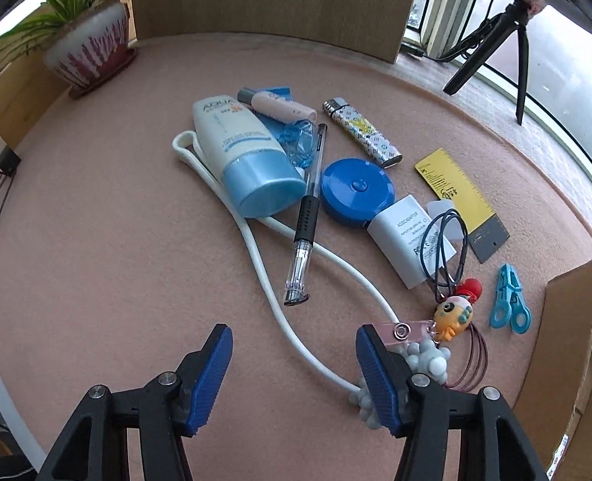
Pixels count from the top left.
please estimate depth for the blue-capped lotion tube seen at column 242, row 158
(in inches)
5.6 in, roughly.
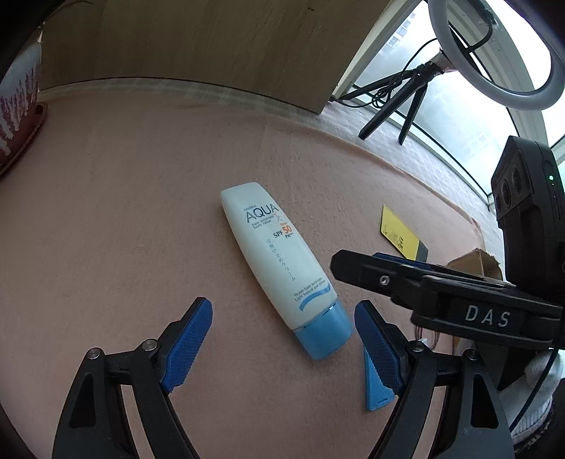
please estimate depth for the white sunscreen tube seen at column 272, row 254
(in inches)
5.5 in, roughly.
